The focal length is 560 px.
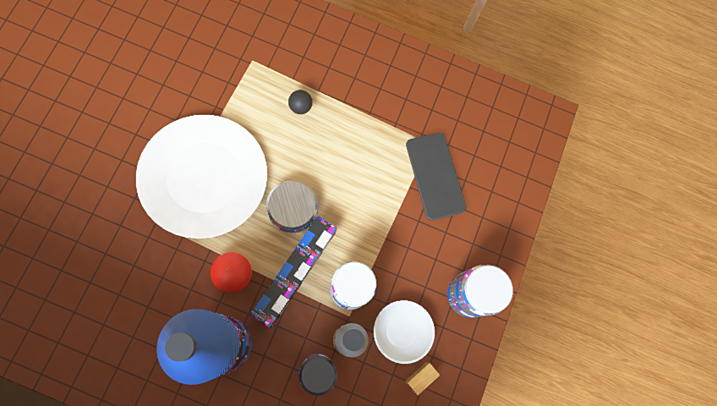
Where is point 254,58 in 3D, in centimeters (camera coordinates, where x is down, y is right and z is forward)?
(-26.1, -18.9, 102.1)

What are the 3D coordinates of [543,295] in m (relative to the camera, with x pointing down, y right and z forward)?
(0.269, 0.537, 1.637)

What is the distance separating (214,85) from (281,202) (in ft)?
0.842

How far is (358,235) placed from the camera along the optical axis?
0.959 m

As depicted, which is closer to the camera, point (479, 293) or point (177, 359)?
point (177, 359)

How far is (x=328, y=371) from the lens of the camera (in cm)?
77.5

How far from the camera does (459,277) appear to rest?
2.940 feet

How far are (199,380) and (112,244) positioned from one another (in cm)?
37.0

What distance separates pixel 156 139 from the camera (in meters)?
0.954

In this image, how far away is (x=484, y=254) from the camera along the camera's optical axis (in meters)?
0.969

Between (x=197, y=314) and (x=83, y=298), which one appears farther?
(x=83, y=298)

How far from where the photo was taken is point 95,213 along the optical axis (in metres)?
0.933

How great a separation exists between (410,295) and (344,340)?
0.196 metres

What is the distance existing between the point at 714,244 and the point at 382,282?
1.300 m

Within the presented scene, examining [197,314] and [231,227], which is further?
[231,227]

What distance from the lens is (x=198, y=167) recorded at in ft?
3.151

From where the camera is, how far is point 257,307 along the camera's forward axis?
87.4 centimetres

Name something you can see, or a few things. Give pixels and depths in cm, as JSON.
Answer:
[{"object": "jar", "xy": [480, 291], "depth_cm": 83.3}, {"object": "bottle", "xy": [202, 346], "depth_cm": 63.0}, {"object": "ball", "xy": [300, 101], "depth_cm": 96.4}, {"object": "phone", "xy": [435, 176], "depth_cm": 98.6}]
